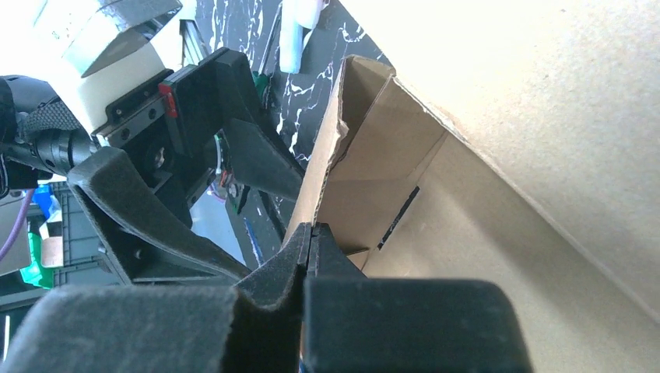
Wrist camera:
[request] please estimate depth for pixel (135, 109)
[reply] I'd say 0.171 m.
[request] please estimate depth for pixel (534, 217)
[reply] I'd say 0.142 m.
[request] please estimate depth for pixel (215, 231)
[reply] I'd say 0.612 m.
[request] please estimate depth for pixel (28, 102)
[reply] I'd say 0.193 m.
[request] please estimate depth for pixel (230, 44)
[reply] I'd say 0.445 m.
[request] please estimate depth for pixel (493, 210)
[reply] I'd say 0.157 m.
